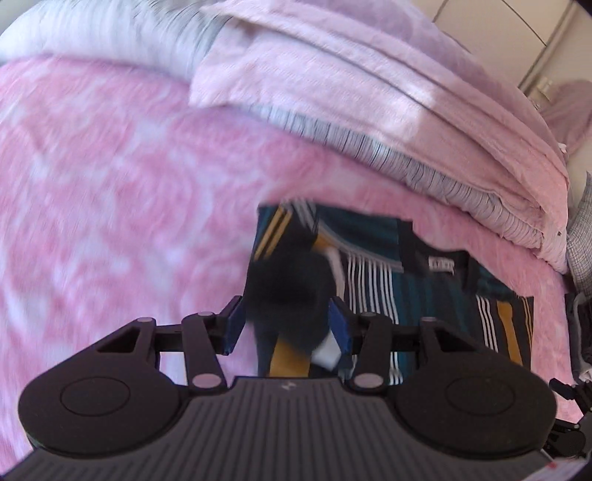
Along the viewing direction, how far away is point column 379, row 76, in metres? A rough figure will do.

0.31 metres

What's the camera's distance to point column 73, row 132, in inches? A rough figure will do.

11 inches

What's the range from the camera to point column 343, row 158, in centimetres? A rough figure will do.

41 centimetres

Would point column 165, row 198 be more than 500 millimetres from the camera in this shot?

No

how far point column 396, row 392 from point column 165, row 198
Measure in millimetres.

273 millimetres

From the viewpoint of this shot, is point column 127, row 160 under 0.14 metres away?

No

